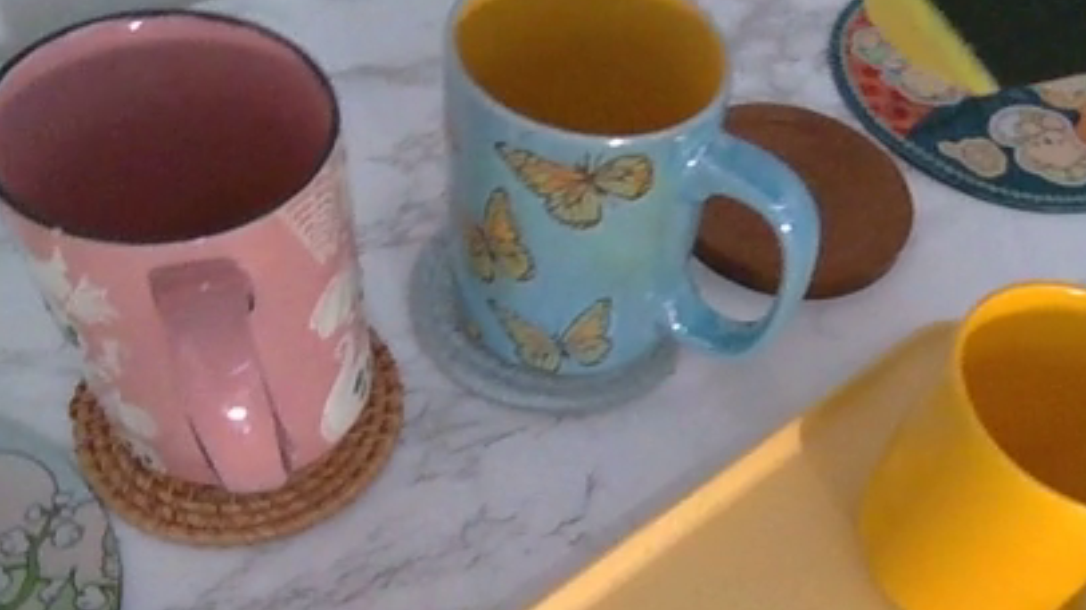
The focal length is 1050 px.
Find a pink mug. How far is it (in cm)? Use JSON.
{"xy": [156, 148], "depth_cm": 30.3}
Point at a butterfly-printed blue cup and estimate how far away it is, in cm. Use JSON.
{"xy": [584, 73], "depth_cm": 35.5}
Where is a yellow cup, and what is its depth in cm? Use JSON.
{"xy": [1036, 424], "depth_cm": 35.4}
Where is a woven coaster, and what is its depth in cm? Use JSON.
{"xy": [161, 504], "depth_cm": 33.5}
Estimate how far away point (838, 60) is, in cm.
52.1
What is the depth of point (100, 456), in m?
0.339
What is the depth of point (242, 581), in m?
0.329
